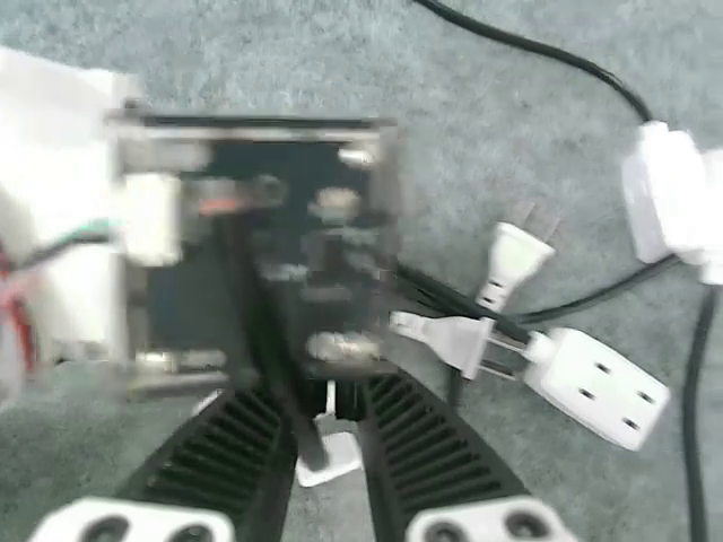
In this picture, how far from the camera is the surface at column 429, row 448 (cm)?
about 9.2 cm
Tell me the distance between the camera and the surface at column 165, row 64. [cm]
about 21.5 cm
Depth reading at the surface at column 555, row 409 (cm)?
about 21.6 cm
What's the distance from my viewpoint to the surface at column 205, row 102 (cm)?
about 21.5 cm
Give the depth of the surface at column 538, row 296 relative to the camera. [cm]
about 22.0 cm
Along the viewing direction, how far away is the surface at column 472, row 62 (cm)?
about 22.7 cm
Depth reading at the surface at column 612, row 171 (cm)?
about 22.8 cm
Compute the norm of the vector from the surface at column 538, row 296 to the surface at column 472, row 62. [cm]
about 10.7 cm
